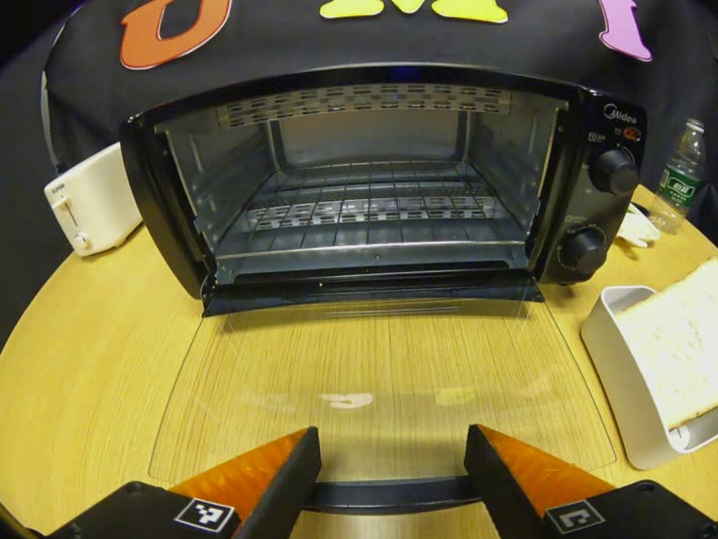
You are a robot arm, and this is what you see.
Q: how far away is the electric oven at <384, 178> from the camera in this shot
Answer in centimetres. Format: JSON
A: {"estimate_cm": 36.0}
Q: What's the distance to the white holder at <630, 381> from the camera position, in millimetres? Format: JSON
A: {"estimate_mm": 130}
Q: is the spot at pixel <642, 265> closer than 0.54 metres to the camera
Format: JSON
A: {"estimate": true}
